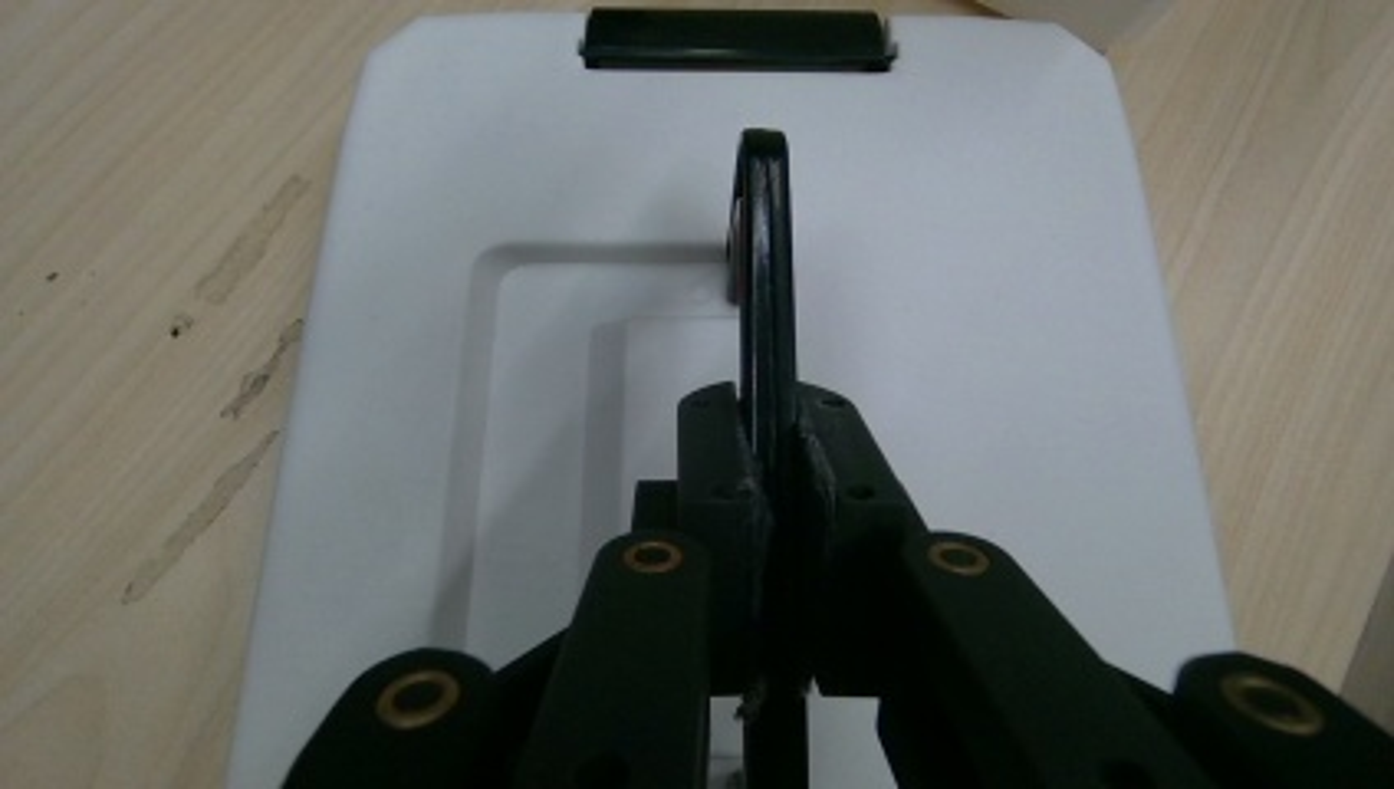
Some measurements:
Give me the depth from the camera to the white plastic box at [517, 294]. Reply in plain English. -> Roughly 15.9 cm from the viewpoint.
